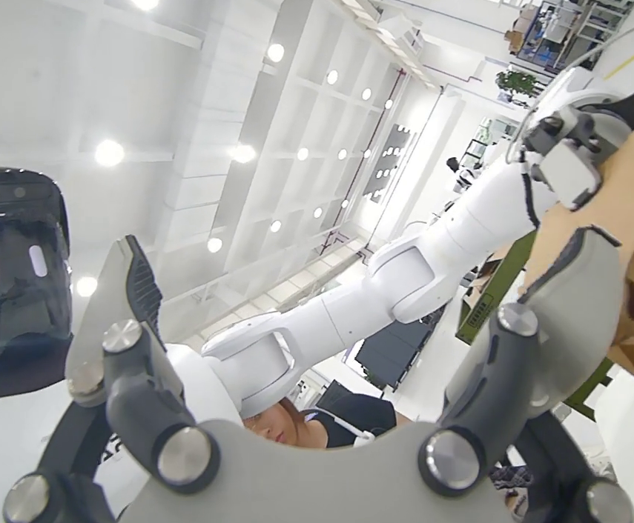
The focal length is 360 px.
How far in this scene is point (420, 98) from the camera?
232.38 inches

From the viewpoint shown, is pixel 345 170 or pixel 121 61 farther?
pixel 345 170

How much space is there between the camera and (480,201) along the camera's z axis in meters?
0.42

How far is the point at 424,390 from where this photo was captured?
414.0cm

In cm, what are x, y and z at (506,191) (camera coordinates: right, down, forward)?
(21.8, -8.1, 38.9)

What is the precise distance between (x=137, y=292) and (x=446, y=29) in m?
5.17

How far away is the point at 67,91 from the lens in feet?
10.26

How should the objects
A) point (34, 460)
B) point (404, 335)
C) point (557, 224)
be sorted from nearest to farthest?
point (557, 224)
point (34, 460)
point (404, 335)

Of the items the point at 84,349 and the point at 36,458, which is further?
the point at 36,458

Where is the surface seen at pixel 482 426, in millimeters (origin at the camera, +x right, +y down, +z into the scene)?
(29, 29, 64)

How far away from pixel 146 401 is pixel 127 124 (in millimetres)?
4421

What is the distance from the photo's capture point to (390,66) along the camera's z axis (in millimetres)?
5885

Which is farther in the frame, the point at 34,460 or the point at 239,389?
the point at 239,389

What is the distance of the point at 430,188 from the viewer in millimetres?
6036

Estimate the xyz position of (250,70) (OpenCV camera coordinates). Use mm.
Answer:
(-856, -2380, 4159)

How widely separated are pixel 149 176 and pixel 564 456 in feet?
15.60

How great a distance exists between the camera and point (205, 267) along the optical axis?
5.40 m

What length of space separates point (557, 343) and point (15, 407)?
41.7cm

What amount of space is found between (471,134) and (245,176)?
372.2 centimetres

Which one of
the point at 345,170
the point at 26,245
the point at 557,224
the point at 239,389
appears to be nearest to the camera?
the point at 557,224

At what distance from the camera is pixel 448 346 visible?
3969 millimetres

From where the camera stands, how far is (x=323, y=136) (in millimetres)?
5610

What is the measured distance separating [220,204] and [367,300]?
16.009 ft
